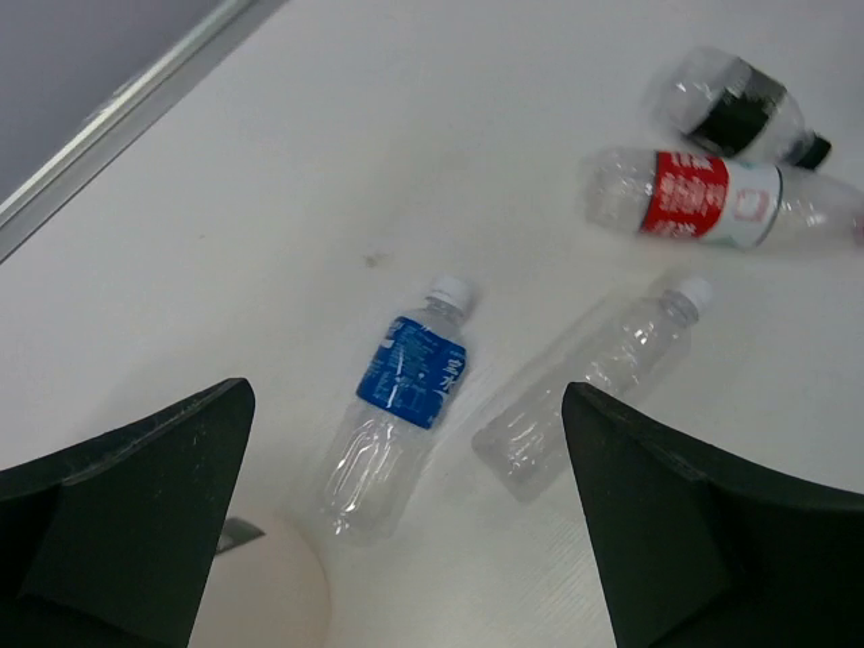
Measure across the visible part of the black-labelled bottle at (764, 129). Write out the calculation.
Real size ~ 14.6 cm
Edges: (671, 72), (820, 163)
Size in pixels = sqrt((820 - 671)**2 + (163 - 72)**2) = 175 px
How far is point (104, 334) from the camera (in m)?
0.474
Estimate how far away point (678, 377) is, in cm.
41.9
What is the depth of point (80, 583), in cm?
7.9
